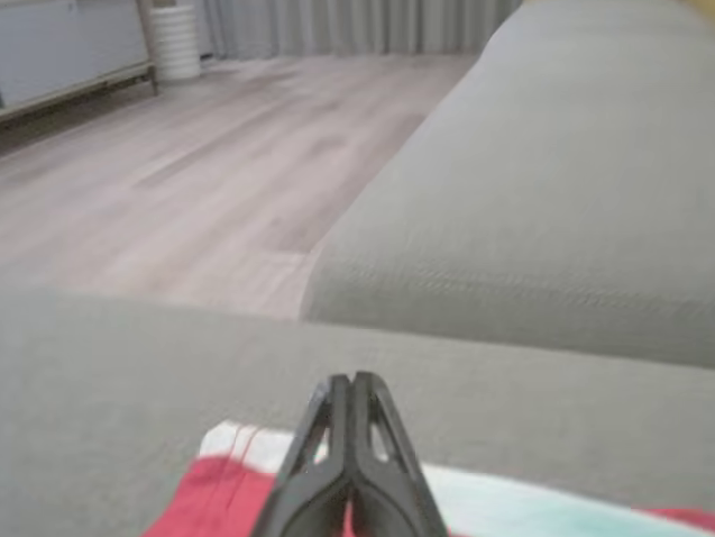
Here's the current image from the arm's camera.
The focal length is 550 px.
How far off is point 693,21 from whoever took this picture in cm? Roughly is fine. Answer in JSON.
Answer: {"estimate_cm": 141}
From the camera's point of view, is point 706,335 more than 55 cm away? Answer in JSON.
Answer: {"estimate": false}
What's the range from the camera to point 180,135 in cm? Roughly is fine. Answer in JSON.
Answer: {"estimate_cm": 219}
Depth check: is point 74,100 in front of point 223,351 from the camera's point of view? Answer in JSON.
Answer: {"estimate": false}
